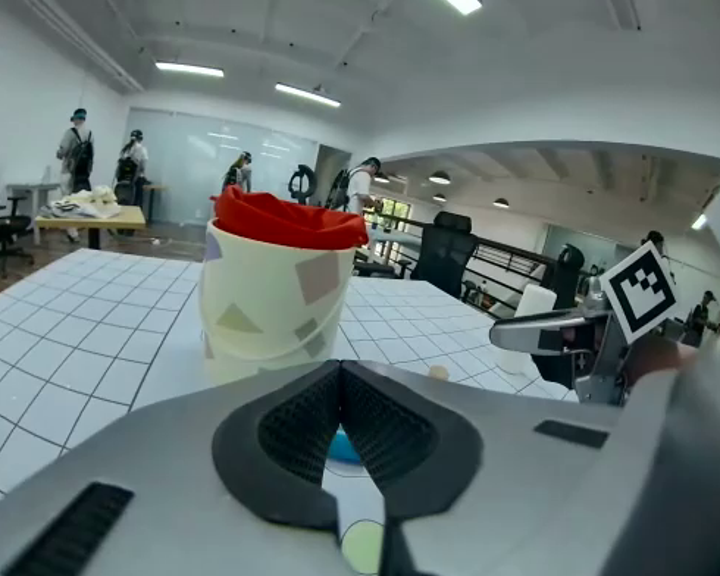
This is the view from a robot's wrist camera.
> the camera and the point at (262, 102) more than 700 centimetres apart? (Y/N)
N
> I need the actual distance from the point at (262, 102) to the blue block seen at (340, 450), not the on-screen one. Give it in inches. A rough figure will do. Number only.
211
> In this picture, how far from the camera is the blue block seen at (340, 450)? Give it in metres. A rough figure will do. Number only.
0.20
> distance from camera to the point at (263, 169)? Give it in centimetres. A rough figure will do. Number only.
391
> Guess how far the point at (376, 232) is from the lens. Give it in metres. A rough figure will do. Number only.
2.69
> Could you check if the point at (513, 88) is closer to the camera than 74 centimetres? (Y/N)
N
